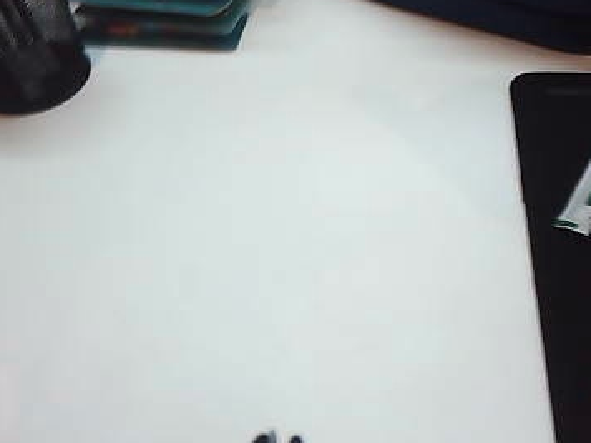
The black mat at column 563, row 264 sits 402 mm from the camera.
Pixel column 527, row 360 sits 371 mm from the camera.
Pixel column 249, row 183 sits 469 mm from the camera.
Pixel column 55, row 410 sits 383 mm from the camera.
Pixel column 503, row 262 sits 411 mm from the camera.
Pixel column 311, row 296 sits 410 mm from the camera.
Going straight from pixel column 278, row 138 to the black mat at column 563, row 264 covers 197 mm.
